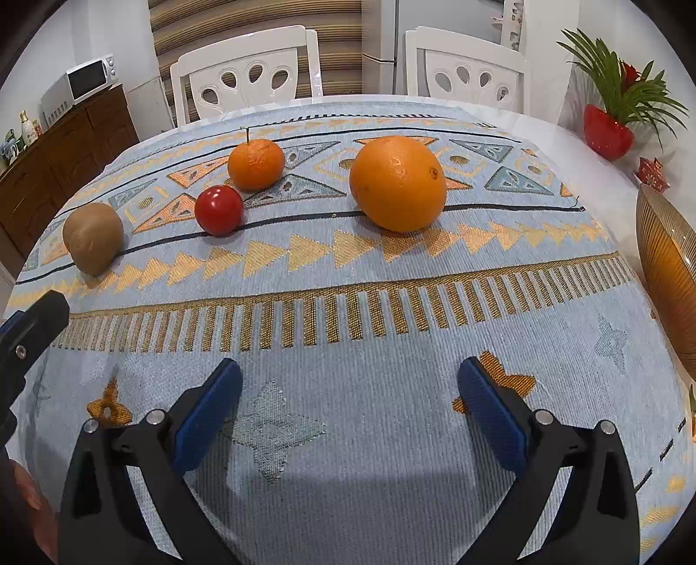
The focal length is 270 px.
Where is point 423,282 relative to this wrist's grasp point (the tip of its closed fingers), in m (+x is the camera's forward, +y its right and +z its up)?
(0.009, 0.039, 0.039)

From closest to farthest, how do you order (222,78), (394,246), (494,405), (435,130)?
(494,405) < (394,246) < (435,130) < (222,78)

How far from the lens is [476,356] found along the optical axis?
112 mm

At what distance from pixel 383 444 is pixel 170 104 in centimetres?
203.6

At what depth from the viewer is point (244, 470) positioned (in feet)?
0.276

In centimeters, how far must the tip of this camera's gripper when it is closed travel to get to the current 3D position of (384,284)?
4.2

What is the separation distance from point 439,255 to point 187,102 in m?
0.720

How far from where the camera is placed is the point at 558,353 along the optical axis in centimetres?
10.8

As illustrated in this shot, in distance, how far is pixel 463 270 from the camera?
0.467 ft

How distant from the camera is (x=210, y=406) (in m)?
0.078

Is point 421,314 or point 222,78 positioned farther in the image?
point 222,78

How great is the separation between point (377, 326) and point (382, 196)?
0.065 metres

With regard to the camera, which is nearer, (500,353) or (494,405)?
(494,405)

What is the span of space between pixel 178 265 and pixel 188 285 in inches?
0.90

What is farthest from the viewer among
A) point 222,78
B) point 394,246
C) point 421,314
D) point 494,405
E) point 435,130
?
point 222,78

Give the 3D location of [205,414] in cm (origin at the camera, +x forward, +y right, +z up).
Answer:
(7.4, -4.8, -4.3)

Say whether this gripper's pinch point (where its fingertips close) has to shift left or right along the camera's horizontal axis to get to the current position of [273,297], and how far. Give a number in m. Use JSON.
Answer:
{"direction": "left", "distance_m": 0.039}

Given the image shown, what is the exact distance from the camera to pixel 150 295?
0.136 metres

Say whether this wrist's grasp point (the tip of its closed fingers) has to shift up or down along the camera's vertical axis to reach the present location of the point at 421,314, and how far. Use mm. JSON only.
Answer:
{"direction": "up", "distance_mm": 23}

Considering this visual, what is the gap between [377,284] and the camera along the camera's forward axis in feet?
0.451

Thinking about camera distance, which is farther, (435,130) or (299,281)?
(435,130)

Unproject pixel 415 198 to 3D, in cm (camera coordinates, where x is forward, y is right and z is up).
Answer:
(13.0, 3.4, 4.5)

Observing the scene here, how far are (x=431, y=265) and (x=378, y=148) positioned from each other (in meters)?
0.071

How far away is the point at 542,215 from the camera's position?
0.570 feet

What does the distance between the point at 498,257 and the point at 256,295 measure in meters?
0.144

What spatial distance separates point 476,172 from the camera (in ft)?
0.662

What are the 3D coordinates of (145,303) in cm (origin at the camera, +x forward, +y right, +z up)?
(13.3, -12.7, -1.0)
